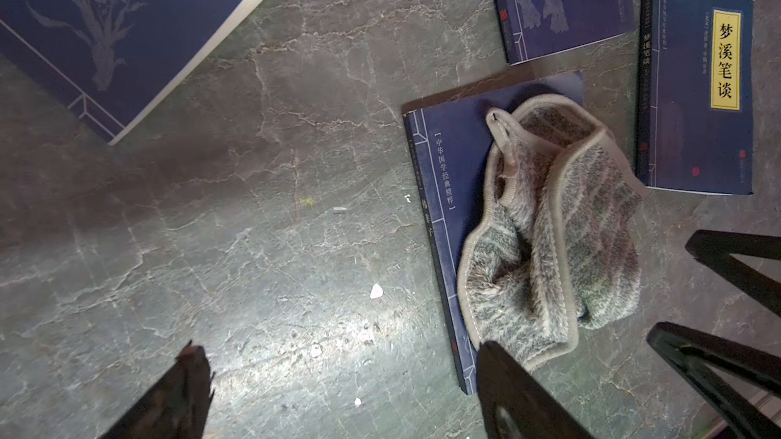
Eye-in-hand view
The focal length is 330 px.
How far do the fingertips need to slide left or right to match up with the grey cloth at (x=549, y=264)?
Right: 13.1 centimetres
how much do we translate the arm in the plane normal to the approach direction to target the book at (x=696, y=33)
Right: 34.5 centimetres; up: 5.8 centimetres
Range to the grey cloth?
20.7 centimetres
In the direction the gripper is pointing, how far off is the book at (x=696, y=33)?
28.1 centimetres
